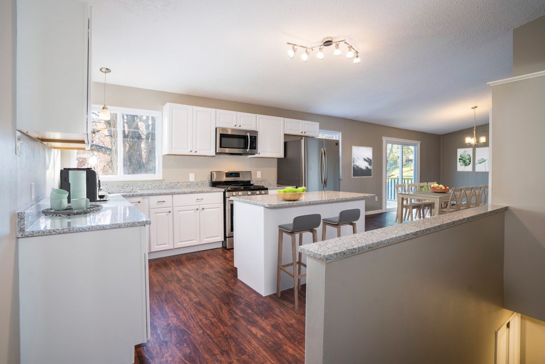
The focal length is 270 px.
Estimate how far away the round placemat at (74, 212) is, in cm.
180.4
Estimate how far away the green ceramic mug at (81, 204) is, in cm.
193.6
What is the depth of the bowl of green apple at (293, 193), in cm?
265.8
